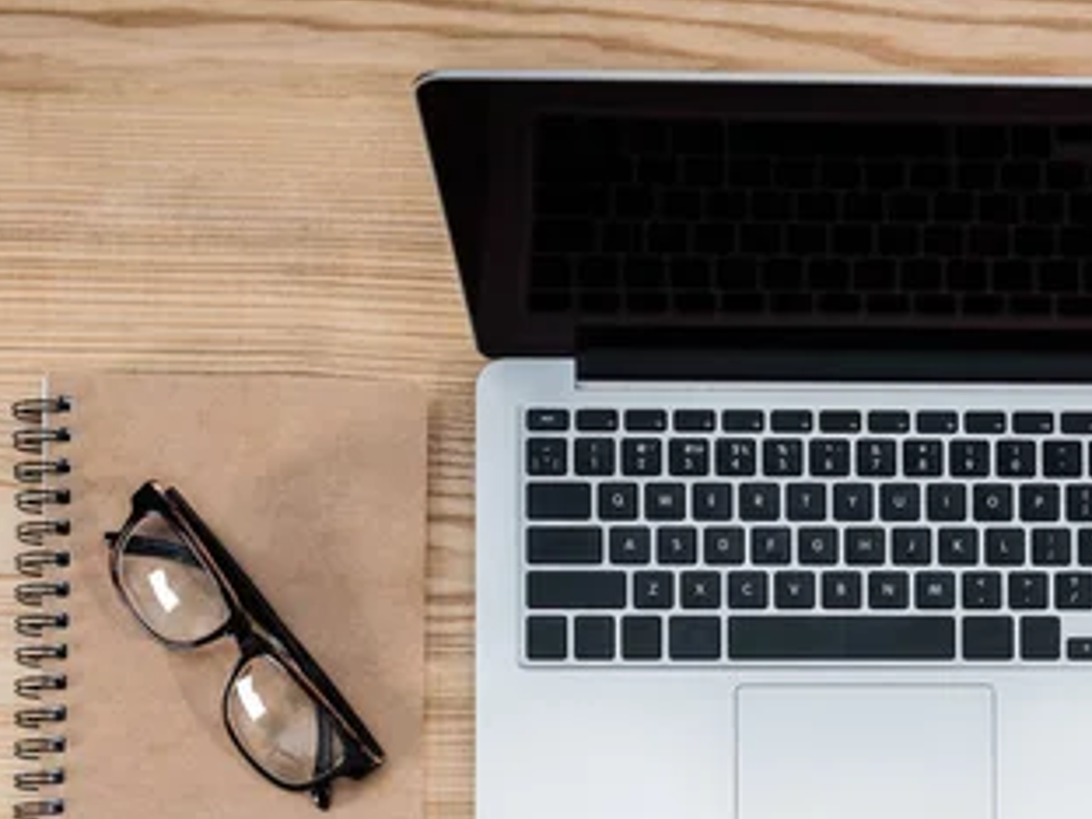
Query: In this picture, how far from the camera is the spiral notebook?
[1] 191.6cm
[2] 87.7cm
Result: [2]
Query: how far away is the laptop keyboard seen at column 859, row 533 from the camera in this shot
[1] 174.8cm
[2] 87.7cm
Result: [2]
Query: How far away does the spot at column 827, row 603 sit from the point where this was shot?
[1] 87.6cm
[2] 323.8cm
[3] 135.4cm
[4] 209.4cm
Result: [1]
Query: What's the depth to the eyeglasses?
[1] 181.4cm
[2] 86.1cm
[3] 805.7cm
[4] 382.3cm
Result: [2]
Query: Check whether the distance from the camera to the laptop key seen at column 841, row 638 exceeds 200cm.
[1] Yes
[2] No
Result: [2]
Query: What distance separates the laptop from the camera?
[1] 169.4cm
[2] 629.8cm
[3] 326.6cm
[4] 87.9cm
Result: [4]
